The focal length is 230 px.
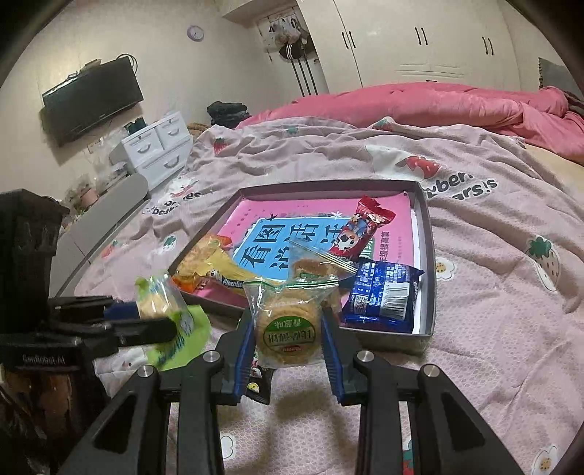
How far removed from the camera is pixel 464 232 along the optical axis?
0.664 feet

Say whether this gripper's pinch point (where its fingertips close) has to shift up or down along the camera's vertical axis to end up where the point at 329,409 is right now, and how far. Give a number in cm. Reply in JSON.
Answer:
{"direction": "down", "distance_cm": 7.7}

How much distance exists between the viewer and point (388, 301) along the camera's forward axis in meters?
0.157

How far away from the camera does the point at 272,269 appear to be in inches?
10.13

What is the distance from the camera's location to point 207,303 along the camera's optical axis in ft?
0.702

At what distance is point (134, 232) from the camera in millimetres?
481

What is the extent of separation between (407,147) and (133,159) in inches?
57.15

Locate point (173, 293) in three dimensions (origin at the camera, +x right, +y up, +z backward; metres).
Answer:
(-0.085, -0.028, -0.149)

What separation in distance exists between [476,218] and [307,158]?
1.145ft

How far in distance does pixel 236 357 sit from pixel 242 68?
3.202m

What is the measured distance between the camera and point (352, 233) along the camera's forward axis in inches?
7.74

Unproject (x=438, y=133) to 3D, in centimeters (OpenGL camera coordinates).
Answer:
(33.4, 27.3, -36.5)

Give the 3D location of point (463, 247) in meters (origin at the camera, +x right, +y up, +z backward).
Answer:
(0.191, 0.008, -0.191)

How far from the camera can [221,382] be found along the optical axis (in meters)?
0.068

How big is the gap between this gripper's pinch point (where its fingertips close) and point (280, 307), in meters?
0.026

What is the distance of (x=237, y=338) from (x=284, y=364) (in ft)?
0.114

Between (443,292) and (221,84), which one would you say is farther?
(221,84)

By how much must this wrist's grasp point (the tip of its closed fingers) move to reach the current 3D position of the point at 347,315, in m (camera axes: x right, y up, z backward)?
(0.045, -0.012, -0.042)

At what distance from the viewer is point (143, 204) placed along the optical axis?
1.123 metres

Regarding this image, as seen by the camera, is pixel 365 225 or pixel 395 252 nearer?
pixel 365 225

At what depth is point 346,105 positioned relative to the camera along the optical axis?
57.8cm

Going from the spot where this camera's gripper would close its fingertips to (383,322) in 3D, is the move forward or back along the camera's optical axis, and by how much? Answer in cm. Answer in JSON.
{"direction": "forward", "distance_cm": 2.8}

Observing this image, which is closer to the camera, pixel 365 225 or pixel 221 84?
pixel 365 225

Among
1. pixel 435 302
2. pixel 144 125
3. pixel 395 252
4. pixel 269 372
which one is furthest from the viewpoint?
pixel 144 125

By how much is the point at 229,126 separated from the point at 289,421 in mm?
2263

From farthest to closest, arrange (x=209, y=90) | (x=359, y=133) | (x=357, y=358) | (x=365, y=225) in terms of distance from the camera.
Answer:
(x=209, y=90) → (x=359, y=133) → (x=365, y=225) → (x=357, y=358)

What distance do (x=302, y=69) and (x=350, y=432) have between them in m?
3.557
